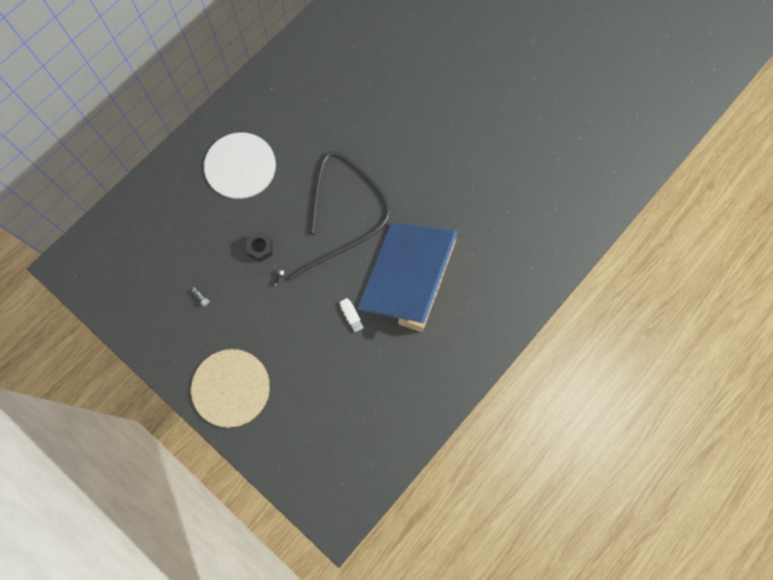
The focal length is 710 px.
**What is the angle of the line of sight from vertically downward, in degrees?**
15

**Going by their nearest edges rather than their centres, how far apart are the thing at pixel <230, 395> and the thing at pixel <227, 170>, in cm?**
21.0

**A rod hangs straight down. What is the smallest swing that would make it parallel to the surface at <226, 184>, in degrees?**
90

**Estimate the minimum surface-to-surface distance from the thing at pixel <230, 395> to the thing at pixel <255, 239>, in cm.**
12.2

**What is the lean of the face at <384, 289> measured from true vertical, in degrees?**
59

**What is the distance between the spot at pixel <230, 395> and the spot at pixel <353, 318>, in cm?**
18.5

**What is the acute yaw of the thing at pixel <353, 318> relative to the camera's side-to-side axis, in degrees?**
62

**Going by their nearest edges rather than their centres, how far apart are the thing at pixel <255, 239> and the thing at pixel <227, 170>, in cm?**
5.9

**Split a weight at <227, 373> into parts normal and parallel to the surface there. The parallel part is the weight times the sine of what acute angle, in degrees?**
0

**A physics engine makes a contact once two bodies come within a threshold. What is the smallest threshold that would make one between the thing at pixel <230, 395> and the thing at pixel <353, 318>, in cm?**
12.3

